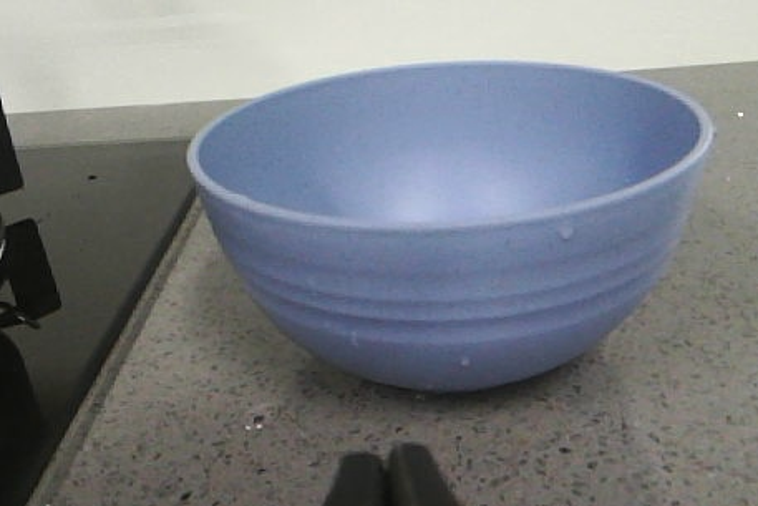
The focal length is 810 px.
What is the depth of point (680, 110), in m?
0.244
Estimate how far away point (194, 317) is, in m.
0.300
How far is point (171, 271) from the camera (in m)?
0.336
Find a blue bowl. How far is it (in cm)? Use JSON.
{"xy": [445, 226], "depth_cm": 19.0}
